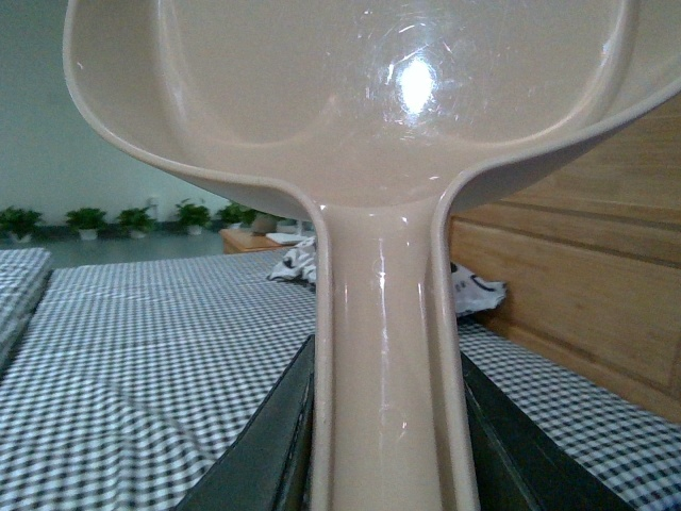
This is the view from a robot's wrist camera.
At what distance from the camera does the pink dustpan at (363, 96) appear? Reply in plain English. From the viewpoint of this photo, the pink dustpan at (363, 96) is 0.167 metres away.
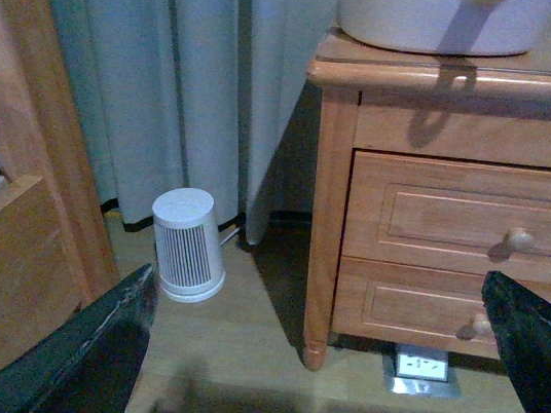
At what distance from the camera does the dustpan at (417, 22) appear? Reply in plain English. From the viewpoint of this photo, the dustpan at (417, 22) is 0.380 metres away.
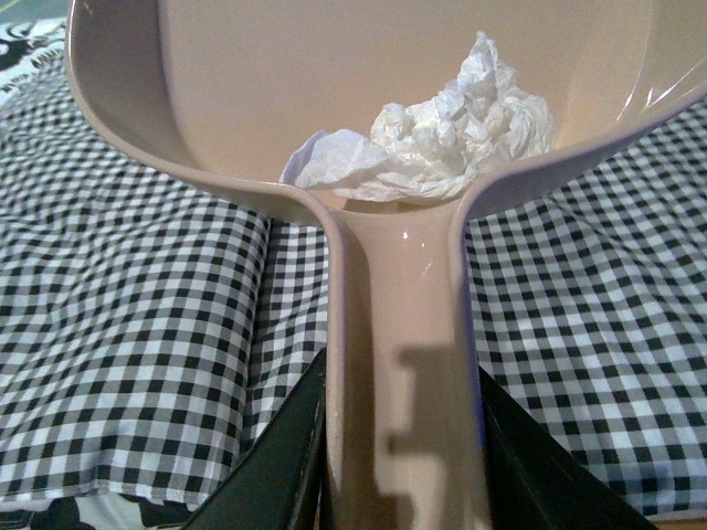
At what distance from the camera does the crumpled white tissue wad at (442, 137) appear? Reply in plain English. From the viewpoint of this photo, the crumpled white tissue wad at (442, 137) is 0.141 metres away.
